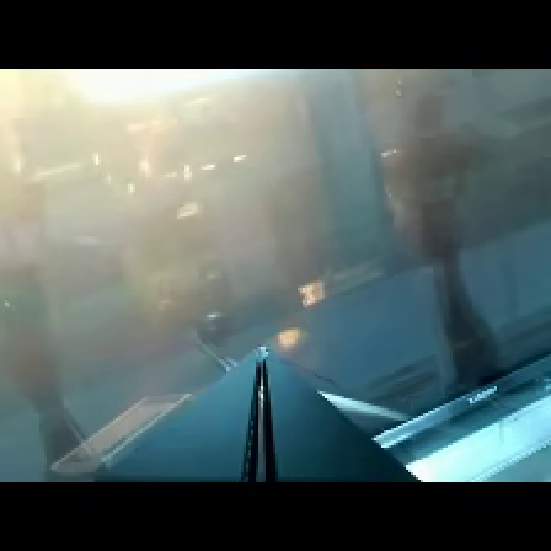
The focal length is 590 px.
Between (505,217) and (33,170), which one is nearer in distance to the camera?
(33,170)

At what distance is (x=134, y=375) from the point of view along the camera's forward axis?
373 millimetres

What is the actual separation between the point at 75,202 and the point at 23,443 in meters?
0.148

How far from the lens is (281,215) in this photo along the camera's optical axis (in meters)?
0.391

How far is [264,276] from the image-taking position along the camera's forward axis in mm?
394

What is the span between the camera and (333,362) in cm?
42.3

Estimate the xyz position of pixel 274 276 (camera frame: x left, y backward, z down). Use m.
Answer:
(-0.012, -0.396, -0.006)

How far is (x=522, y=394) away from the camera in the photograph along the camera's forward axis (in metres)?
0.486

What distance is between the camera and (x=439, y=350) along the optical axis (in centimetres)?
45.6

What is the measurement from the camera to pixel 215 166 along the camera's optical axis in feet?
1.215

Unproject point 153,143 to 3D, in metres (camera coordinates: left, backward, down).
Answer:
(0.062, -0.355, -0.085)

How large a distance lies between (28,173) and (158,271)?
0.308 feet

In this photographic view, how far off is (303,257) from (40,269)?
0.168 meters

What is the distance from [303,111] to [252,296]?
4.93 inches

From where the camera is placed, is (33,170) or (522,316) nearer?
(33,170)

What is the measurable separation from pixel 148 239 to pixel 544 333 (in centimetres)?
34.0

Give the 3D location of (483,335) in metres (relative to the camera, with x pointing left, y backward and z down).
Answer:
(-0.180, -0.470, 0.040)

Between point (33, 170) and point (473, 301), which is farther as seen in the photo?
point (473, 301)

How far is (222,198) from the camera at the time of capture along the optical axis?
1.231 ft

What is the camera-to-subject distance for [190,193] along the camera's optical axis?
0.368m

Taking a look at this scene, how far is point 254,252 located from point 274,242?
0.60 inches
